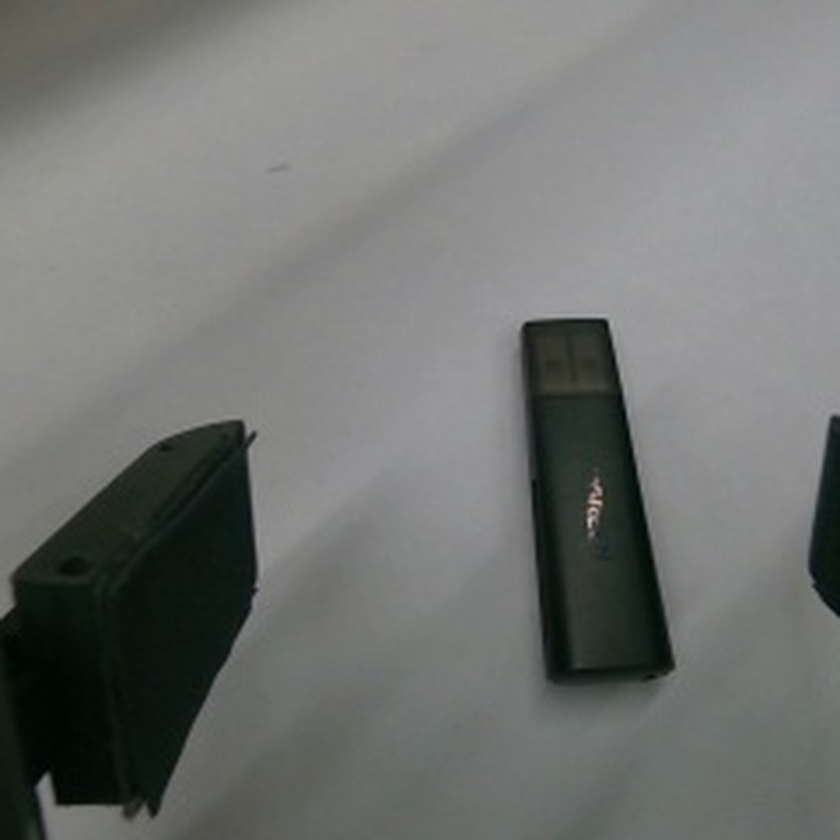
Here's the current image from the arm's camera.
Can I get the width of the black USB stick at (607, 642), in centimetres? That'd be about 1.7 cm.
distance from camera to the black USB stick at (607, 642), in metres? 0.110 m or so.
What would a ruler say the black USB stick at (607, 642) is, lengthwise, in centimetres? 6.1 cm or so.
